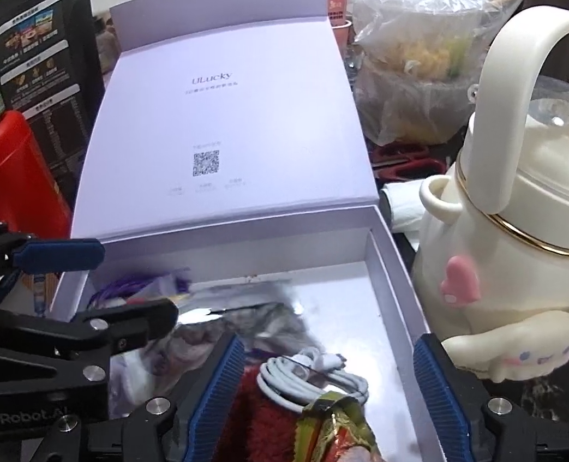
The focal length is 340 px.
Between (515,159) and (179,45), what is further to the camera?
(179,45)

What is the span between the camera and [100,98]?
0.285 m

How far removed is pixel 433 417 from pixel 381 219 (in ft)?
0.436

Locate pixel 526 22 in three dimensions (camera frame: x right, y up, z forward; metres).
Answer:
(0.071, 0.067, 0.068)

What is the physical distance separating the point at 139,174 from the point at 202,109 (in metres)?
0.069

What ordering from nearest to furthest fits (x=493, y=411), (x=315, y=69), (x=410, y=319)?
(x=493, y=411), (x=410, y=319), (x=315, y=69)

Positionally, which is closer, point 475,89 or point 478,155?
point 478,155

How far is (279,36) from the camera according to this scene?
0.277m

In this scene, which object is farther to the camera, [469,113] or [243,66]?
[469,113]

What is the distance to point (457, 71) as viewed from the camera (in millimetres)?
284

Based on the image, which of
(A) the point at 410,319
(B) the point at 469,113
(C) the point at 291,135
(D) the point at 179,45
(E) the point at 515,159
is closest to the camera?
(E) the point at 515,159

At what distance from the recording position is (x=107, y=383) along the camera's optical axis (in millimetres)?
81

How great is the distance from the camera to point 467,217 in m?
0.116

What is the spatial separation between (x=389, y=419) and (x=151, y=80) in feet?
1.052

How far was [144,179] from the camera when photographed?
0.739 feet

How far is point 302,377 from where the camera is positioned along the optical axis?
13.6 centimetres

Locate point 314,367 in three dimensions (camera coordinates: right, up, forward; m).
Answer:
(0.013, -0.065, 0.151)

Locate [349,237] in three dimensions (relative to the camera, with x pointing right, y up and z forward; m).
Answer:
(0.044, -0.004, 0.225)

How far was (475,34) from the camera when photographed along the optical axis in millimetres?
248

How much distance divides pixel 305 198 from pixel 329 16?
223mm

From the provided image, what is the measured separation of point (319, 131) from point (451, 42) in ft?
0.582

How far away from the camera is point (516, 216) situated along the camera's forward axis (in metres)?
0.096

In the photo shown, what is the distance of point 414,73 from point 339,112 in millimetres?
124
